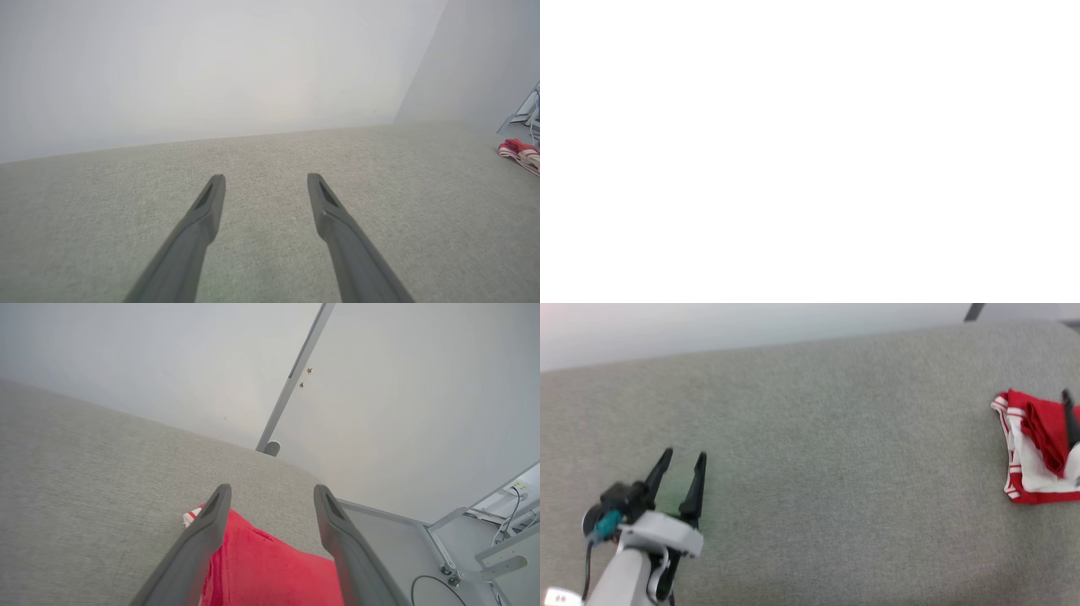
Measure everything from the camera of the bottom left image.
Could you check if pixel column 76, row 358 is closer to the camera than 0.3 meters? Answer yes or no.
no
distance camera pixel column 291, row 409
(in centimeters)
59.6 centimeters
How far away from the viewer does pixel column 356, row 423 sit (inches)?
25.5 inches
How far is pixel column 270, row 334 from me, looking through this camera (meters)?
0.404 meters
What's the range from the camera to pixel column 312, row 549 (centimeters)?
28.2 centimeters
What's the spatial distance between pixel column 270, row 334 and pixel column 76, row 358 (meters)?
0.378 meters
